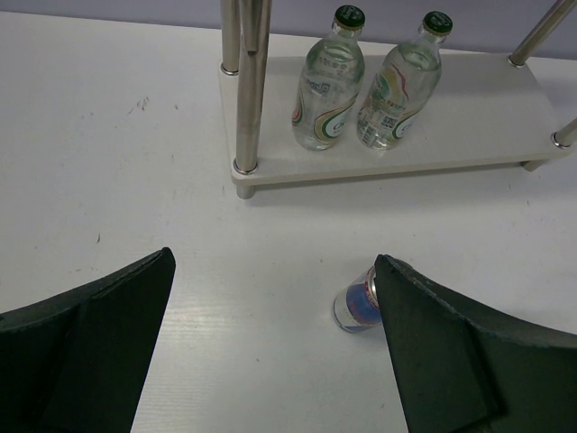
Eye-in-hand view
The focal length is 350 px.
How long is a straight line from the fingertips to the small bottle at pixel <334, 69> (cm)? Roughly 25.8 cm.
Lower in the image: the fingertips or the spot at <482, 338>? The spot at <482, 338> is lower in the image.
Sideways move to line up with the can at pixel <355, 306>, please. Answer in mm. 73 mm right to line up with the can at pixel <355, 306>.
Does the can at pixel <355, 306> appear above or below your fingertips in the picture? The can at pixel <355, 306> appears below the fingertips in the picture.
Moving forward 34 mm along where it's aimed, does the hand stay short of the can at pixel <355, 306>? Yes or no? Yes.
